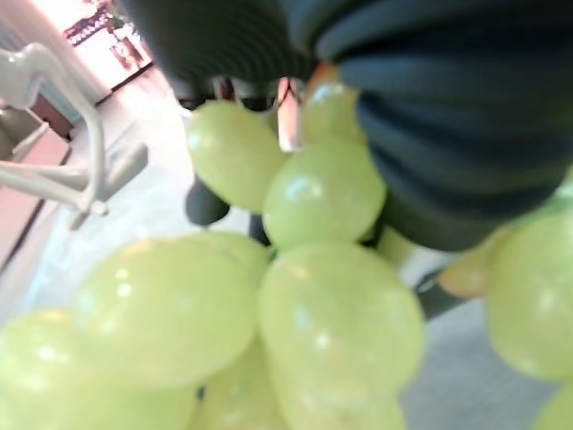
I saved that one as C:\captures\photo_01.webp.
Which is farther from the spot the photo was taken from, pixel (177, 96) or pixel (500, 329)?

pixel (177, 96)

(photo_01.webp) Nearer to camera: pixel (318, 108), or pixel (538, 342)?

pixel (538, 342)

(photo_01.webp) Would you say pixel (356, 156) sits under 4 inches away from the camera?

yes

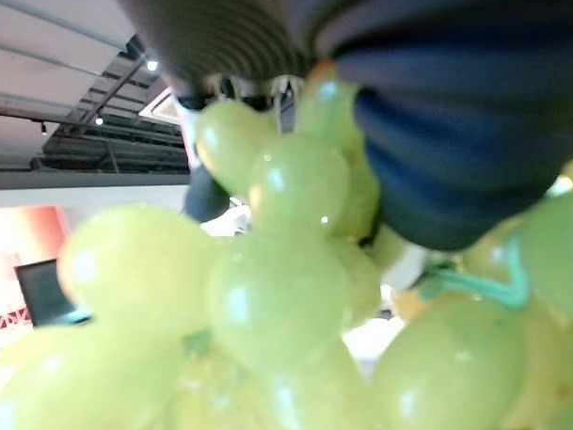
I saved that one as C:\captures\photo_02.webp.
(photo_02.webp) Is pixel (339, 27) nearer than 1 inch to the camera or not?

no

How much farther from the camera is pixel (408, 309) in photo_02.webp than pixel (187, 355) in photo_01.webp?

1.3 inches

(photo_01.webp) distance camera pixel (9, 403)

2.0 inches

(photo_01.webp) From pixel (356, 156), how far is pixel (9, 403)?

3.4 inches

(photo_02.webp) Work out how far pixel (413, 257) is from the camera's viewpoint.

2.9 inches

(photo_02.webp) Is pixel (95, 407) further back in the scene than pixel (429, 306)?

no

